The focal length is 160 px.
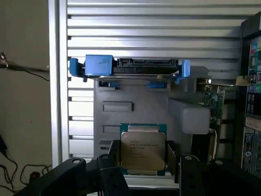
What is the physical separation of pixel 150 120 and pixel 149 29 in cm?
17.5

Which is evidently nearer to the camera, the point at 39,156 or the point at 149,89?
the point at 149,89

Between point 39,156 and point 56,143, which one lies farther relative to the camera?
point 39,156

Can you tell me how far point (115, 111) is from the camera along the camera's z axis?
0.30 meters

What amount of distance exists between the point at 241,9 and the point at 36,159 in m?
1.44

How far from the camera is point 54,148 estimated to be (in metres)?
0.33

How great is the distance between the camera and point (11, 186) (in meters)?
1.24

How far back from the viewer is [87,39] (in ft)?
1.02

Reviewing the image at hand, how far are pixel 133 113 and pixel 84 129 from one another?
0.11 m

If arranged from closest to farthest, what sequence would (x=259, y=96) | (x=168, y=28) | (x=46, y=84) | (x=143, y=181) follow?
(x=259, y=96) → (x=168, y=28) → (x=143, y=181) → (x=46, y=84)

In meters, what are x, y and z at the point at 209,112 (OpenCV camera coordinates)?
(0.085, 0.013, 0.170)

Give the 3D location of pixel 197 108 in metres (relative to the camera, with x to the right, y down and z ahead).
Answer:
(0.072, 0.010, 0.171)

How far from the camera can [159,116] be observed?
1.016 feet

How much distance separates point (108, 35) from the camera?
30.8cm

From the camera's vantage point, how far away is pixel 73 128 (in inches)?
12.81

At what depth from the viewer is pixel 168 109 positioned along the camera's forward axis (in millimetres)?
302

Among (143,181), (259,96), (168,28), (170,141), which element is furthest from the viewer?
(143,181)

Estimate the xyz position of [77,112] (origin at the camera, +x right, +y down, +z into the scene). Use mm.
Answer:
(-106, 26, 322)

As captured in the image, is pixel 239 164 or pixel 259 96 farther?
pixel 239 164

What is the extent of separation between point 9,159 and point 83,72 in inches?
57.64

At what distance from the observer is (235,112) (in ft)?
1.00

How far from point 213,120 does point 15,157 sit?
4.793 ft

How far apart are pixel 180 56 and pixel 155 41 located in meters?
0.06
